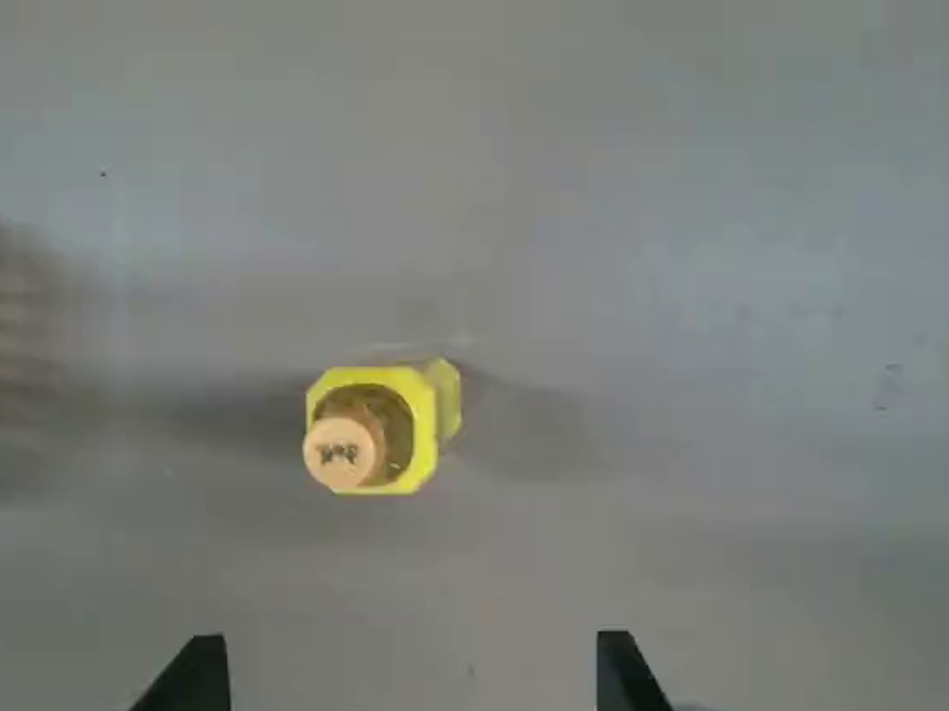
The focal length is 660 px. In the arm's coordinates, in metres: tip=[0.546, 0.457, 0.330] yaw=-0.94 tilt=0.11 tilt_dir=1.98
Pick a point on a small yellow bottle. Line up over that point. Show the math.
Small yellow bottle: at (381, 419)
Where the gripper would land: (488, 445)
Error right in the picture ≈ -0.036 m
Error up in the picture ≈ 0.039 m
Picture right, in the arm's axes = (cos(yaw), sin(yaw)) = (cos(-0.94), sin(-0.94)) = (0.590, -0.808)
Picture up, in the arm's axes = (-sin(yaw), cos(yaw)) = (0.808, 0.590)
Move = error right × picture right + error up × picture up = -0.036 × (0.590, -0.808) + 0.039 × (0.808, 0.590) = (0.010, 0.052) m
New position = tip + move = (0.546, 0.457) + (0.010, 0.052) = (0.556, 0.509) m
Length of the move = √(0.010² + 0.052²) = 0.053 m
Already lined up (within 0.02 m)? 0.053 ≥ 0.02, so no
